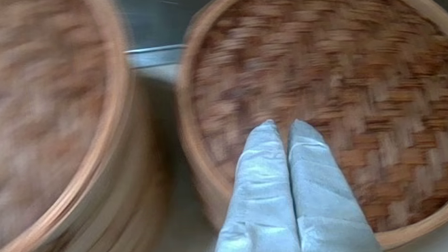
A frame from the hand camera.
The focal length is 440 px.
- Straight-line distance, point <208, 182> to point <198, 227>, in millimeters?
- 147 millimeters
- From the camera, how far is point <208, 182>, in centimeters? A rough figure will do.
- 35 centimeters
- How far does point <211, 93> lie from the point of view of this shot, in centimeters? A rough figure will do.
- 39 centimeters
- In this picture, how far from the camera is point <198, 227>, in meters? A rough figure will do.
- 0.48 meters
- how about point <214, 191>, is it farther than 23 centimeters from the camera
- yes
